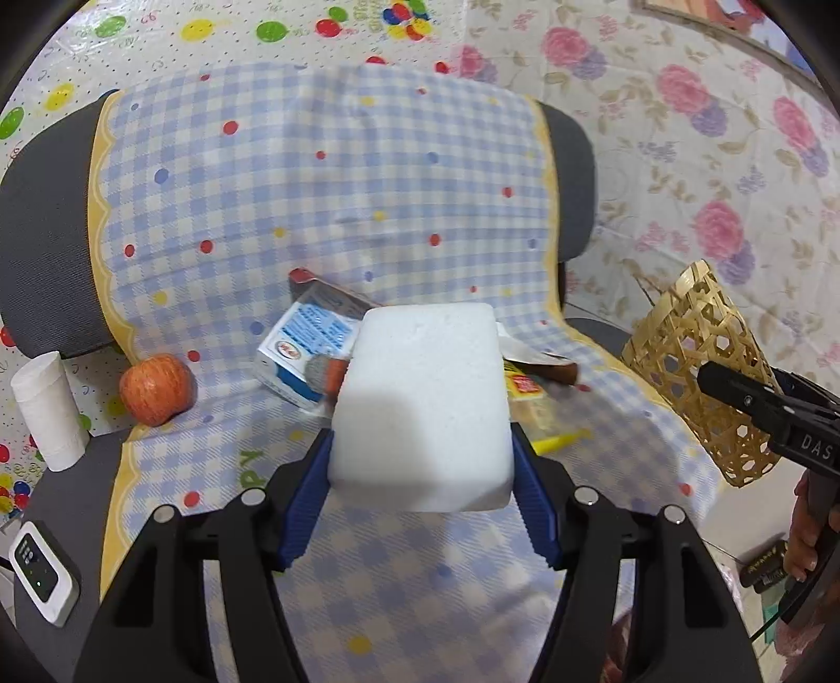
If I add a logo on one half, which half keeps it off the part of the basket at (666, 352), left or right?
=> left
Nudging the basket at (666, 352) so it sits nearer the image's vertical centre line means moving it which way, left or right?
=> left
